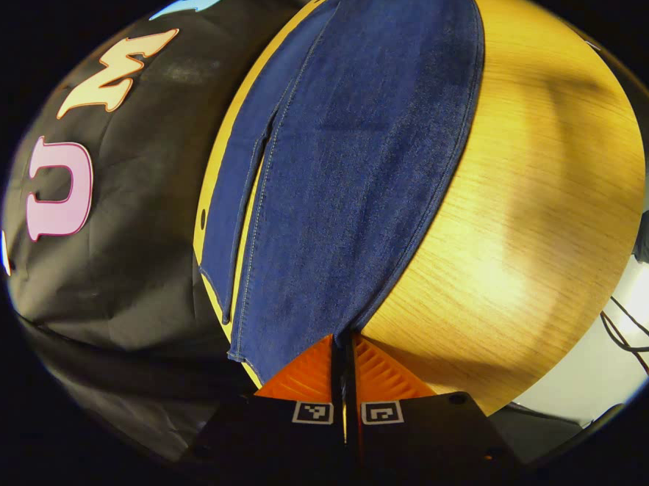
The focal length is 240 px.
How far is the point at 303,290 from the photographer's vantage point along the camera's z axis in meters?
0.166

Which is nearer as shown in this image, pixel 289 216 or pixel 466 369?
pixel 466 369

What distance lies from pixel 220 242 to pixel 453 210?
0.341m

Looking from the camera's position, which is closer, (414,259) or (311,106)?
(414,259)

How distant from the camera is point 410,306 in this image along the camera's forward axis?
0.105m

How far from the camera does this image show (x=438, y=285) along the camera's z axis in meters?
0.094

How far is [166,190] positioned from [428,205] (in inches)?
26.64

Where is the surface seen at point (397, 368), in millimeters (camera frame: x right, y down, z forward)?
(31, 65, 89)

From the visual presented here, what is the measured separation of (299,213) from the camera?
171 millimetres

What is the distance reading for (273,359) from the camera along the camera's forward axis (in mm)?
205

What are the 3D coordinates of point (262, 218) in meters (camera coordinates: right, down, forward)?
(-0.058, -0.026, 0.215)

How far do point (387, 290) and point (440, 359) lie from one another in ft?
0.161

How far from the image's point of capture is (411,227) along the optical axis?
0.104 m

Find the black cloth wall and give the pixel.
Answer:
(120, 217)

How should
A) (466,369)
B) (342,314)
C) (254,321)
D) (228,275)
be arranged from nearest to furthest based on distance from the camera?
(466,369) → (342,314) → (254,321) → (228,275)

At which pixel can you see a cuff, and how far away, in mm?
(291,341), 180 mm

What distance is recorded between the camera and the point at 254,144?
10.41 inches

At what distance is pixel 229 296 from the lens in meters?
0.315
